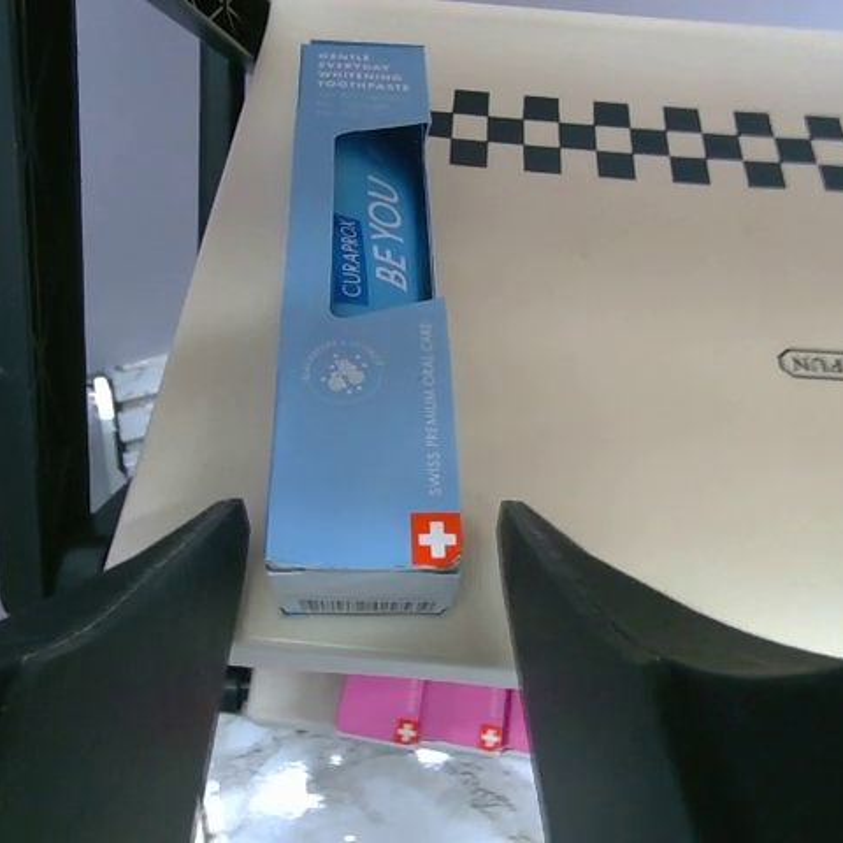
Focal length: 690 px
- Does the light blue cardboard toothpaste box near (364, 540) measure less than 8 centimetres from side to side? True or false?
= True
